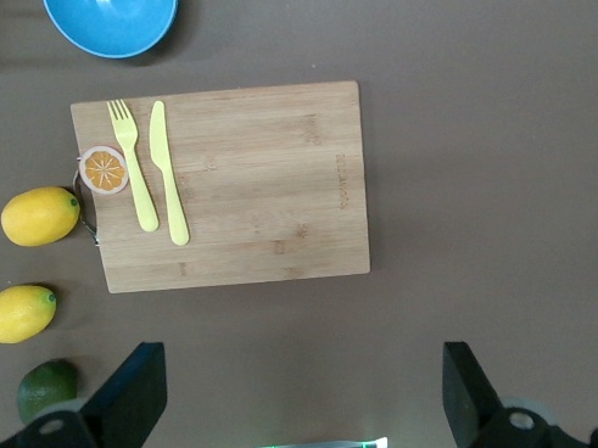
Q1. How far do I need to slide sideways to line up with the cutting board near (267, 160)? I need it in metres. Leave out the unit. Use signs: + is right.
A1. -0.070

Q2. Along the viewing direction, how far away is the cutting board near (267, 160)? I need it in metres. Leave out the unit.
A2. 0.554

